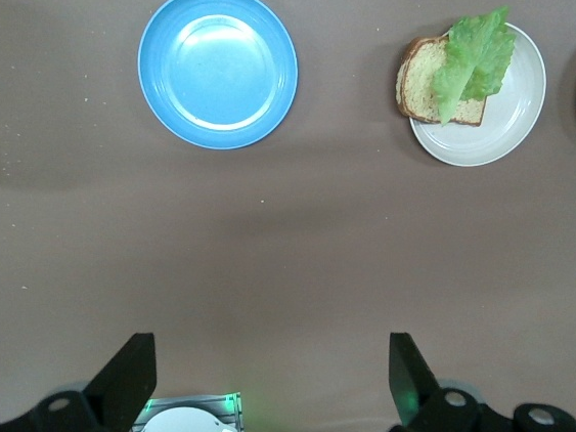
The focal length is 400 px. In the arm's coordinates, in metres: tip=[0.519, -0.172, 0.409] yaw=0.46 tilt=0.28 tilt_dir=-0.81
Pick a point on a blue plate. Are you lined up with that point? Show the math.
Blue plate: pixel (219, 63)
Spot straight below the gripper: (265, 136)
Offset right in the image ≈ -0.055 m
Offset up in the image ≈ 0.094 m
Image right, in the arm's axes = (cos(yaw), sin(yaw)) = (cos(0.46), sin(0.46)) = (0.896, 0.444)
Image up, in the arm's axes = (-sin(yaw), cos(yaw)) = (-0.444, 0.896)
Move = offset right × image right + offset up × image up = -0.055 × (0.896, 0.444) + 0.094 × (-0.444, 0.896) = (-0.091, 0.060) m
New position = tip + move = (0.519, -0.172) + (-0.091, 0.060) = (0.428, -0.112) m
Length of the move = √((-0.091)² + 0.060²) = 0.109 m
Lined up (within 0.02 m)? 0.109 ≥ 0.02, so no
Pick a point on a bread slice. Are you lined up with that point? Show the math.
Bread slice: pixel (424, 57)
Spot straight below the gripper: (265, 136)
Offset right in the image ≈ 0.202 m
Offset up in the image ≈ 0.097 m
Image right, in the arm's axes = (cos(yaw), sin(yaw)) = (cos(0.46), sin(0.46)) = (0.896, 0.444)
Image up, in the arm's axes = (-sin(yaw), cos(yaw)) = (-0.444, 0.896)
Move = offset right × image right + offset up × image up = 0.202 × (0.896, 0.444) + 0.097 × (-0.444, 0.896) = (0.138, 0.177) m
New position = tip + move = (0.519, -0.172) + (0.138, 0.177) = (0.657, 0.005) m
Length of the move = √(0.138² + 0.177²) = 0.224 m
Lined up (within 0.02 m)? 0.224 ≥ 0.02, so no
